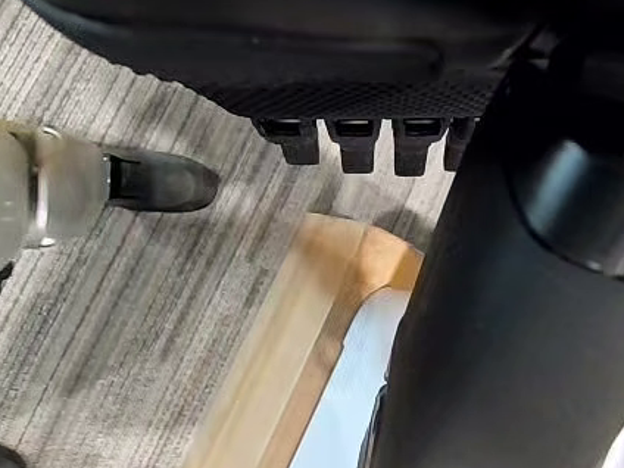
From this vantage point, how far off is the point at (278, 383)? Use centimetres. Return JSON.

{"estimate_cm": 47.6}

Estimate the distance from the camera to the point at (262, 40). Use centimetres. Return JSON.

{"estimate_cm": 6.2}

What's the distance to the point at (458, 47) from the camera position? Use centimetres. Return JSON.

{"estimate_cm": 5.8}

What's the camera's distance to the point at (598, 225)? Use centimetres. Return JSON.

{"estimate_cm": 5.6}

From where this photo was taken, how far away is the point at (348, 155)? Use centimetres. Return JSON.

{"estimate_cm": 18.7}

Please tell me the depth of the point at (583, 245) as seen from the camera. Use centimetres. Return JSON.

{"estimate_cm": 5.8}

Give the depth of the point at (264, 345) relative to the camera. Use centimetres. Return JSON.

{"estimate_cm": 54.1}

